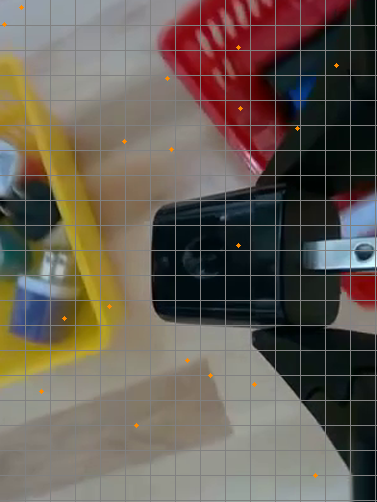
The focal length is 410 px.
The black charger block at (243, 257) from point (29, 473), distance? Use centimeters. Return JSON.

{"answer_cm": 24.3}

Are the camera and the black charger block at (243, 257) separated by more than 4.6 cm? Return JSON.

{"answer": true}

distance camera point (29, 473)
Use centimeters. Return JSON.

{"answer_cm": 24.9}

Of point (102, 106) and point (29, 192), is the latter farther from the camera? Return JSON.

{"answer": false}

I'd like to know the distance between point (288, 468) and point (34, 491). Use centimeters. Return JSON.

{"answer_cm": 16.0}

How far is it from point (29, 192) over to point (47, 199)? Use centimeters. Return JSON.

{"answer_cm": 1.0}

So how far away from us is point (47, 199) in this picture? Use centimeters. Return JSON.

{"answer_cm": 22.9}

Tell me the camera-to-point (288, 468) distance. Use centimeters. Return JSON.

{"answer_cm": 21.2}

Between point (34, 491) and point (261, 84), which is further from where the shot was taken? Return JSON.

{"answer": "point (34, 491)"}

